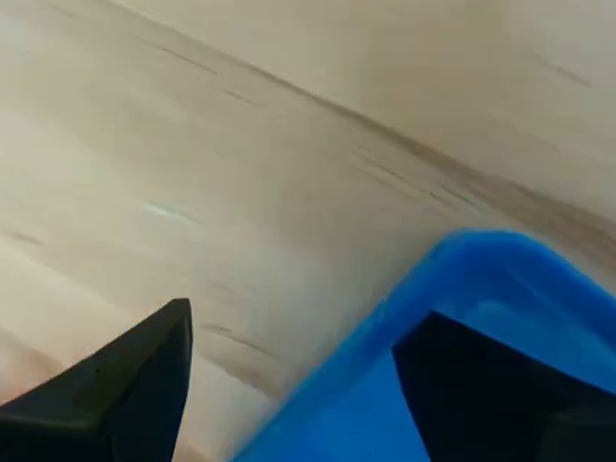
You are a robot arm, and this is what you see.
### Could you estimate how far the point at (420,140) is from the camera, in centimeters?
12.0 cm

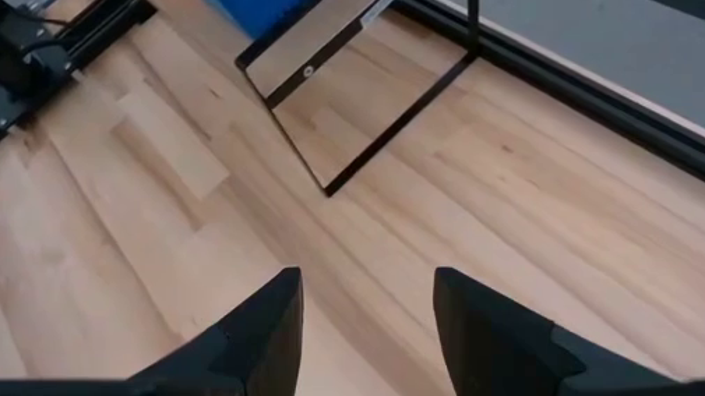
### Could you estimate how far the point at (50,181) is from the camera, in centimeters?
52.0 cm

